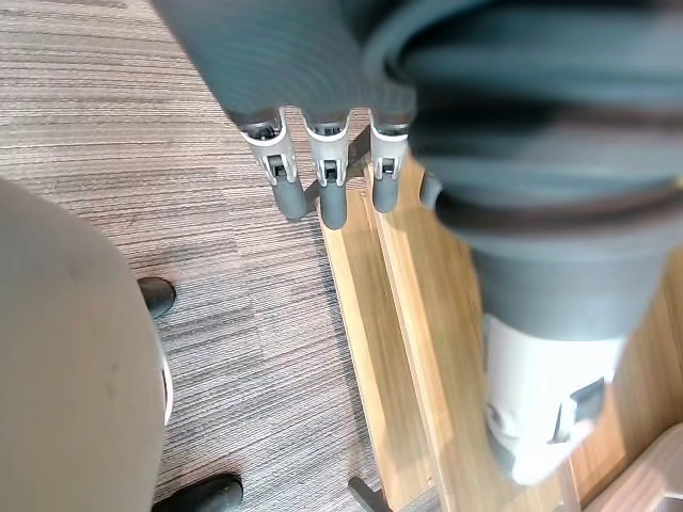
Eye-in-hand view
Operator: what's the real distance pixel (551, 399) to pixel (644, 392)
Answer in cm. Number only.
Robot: 28.5
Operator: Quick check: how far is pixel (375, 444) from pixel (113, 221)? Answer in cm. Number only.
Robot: 53.1
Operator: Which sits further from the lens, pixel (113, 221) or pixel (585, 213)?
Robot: pixel (113, 221)
